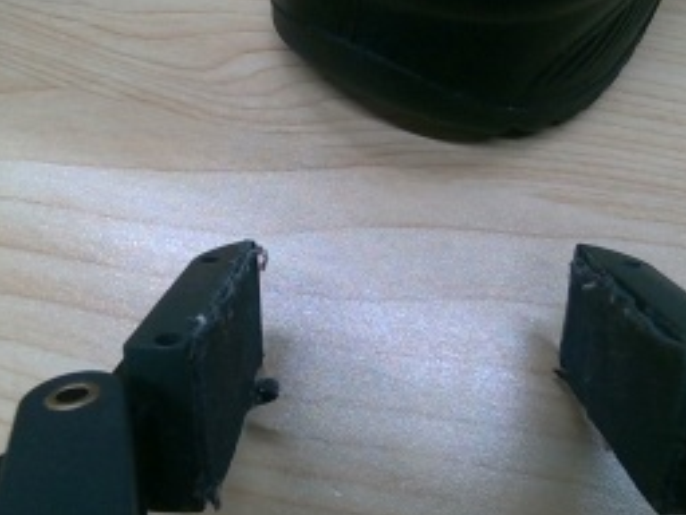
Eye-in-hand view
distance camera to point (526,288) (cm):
11.4
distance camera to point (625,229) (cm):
12.0
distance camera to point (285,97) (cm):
14.1
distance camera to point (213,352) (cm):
7.0
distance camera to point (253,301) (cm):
9.0
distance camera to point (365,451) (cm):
9.9
